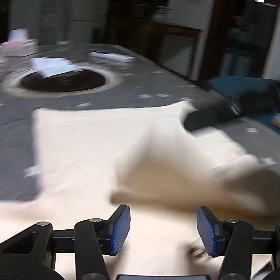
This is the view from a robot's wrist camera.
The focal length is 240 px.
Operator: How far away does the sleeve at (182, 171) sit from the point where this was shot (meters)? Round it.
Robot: 0.28 meters
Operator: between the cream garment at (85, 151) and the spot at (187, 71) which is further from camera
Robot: the spot at (187, 71)
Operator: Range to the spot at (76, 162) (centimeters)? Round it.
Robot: 27 centimeters
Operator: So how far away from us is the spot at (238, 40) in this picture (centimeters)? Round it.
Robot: 305 centimeters
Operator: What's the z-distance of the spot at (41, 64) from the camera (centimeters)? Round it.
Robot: 66 centimeters
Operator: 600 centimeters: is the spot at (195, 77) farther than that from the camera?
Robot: no
